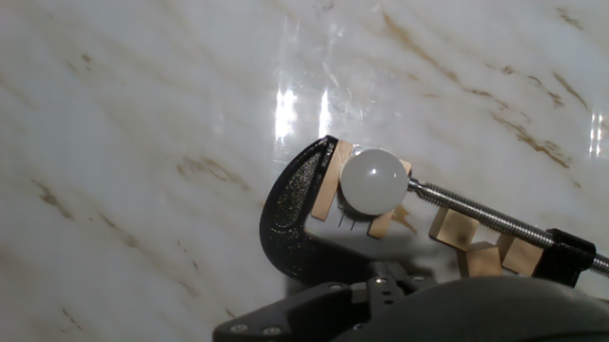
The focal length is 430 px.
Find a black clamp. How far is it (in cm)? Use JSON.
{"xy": [567, 257], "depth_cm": 39.9}
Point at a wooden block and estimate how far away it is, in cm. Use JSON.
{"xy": [519, 253], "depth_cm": 39.1}
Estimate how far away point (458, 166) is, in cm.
41.9
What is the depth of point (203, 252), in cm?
42.4
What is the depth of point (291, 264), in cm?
40.9
